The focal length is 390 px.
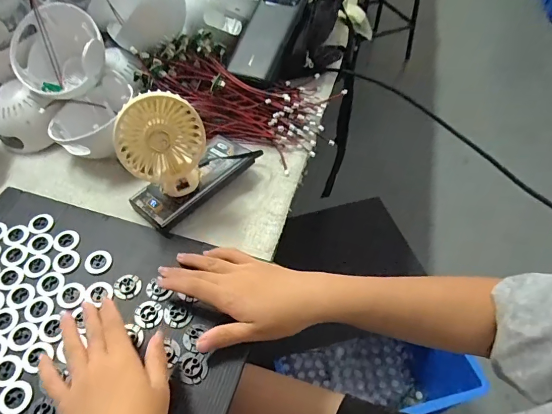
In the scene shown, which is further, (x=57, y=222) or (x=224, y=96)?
(x=224, y=96)

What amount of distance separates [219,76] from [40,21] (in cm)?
23.6

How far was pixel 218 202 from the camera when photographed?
0.468 metres

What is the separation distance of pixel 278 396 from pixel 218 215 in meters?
0.261

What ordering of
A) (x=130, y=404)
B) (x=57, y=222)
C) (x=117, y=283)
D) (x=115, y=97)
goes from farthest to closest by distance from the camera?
1. (x=115, y=97)
2. (x=57, y=222)
3. (x=117, y=283)
4. (x=130, y=404)

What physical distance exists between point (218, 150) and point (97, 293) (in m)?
0.223

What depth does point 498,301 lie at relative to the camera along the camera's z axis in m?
0.371

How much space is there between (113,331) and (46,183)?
28.0 centimetres

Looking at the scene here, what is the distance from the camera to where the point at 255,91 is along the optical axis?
55.1cm

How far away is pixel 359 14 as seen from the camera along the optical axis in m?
0.792

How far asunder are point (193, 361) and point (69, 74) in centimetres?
41.8

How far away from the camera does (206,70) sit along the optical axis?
55.3 cm

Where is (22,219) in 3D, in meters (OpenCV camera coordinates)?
(-0.298, 0.015, 0.427)

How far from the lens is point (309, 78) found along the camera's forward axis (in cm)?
61.9

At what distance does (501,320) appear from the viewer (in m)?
0.358

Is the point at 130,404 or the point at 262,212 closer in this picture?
the point at 130,404

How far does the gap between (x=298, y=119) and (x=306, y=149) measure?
45mm

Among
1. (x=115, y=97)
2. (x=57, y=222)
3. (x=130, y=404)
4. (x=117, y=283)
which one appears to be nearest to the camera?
(x=130, y=404)

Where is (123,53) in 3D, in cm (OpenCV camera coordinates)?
(-21.4, -21.2, 53.9)

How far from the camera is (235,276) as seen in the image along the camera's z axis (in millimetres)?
358

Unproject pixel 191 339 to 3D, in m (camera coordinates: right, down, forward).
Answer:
(-0.079, 0.123, 0.344)

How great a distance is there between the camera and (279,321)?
33.4 centimetres

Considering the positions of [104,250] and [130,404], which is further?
[104,250]
